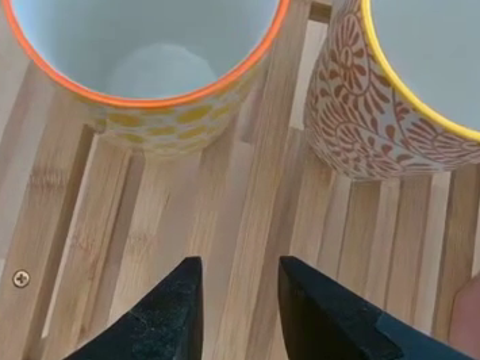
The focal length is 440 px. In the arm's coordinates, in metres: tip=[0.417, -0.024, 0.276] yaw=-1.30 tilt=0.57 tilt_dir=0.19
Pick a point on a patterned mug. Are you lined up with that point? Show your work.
Patterned mug: pixel (472, 64)
Spot straight below the gripper: (212, 280)
Offset right in the image ≈ 0.081 m
Offset up in the image ≈ 0.069 m
Image right, in the arm's axes = (cos(yaw), sin(yaw)) = (cos(-1.30), sin(-1.30)) = (0.267, -0.964)
Image up, in the arm's axes = (-sin(yaw), cos(yaw)) = (0.964, 0.267)
Move = offset right * image right + offset up * image up = 0.081 * (0.267, -0.964) + 0.069 * (0.964, 0.267) = (0.088, -0.060) m
New position = tip + move = (0.417, -0.024) + (0.088, -0.060) = (0.505, -0.084) m
Distance to move = sqrt(0.088^2 + (-0.060)^2) = 0.107 m
Lined up (within 0.02 m)? 0.107 >= 0.02, so no
